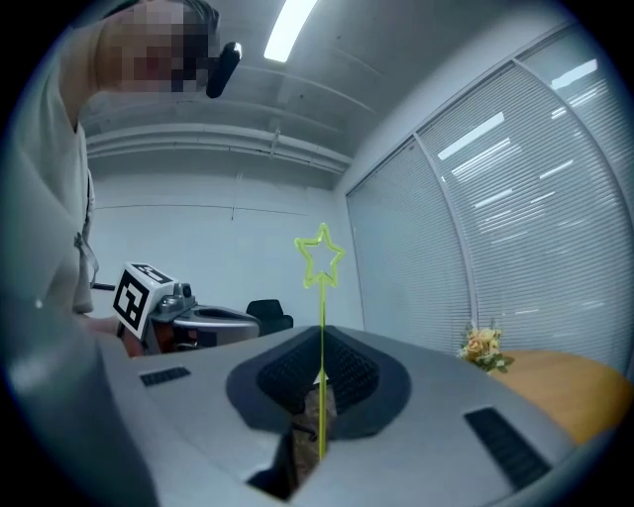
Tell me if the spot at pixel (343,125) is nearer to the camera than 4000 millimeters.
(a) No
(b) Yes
b
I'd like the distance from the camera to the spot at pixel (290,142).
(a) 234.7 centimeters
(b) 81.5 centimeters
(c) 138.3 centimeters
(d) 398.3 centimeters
c
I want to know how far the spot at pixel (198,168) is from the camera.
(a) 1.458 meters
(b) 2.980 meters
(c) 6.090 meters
a
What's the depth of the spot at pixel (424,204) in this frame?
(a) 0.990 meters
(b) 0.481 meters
a
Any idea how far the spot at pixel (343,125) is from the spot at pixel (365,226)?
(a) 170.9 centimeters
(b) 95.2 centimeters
a
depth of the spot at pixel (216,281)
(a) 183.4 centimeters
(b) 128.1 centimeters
b
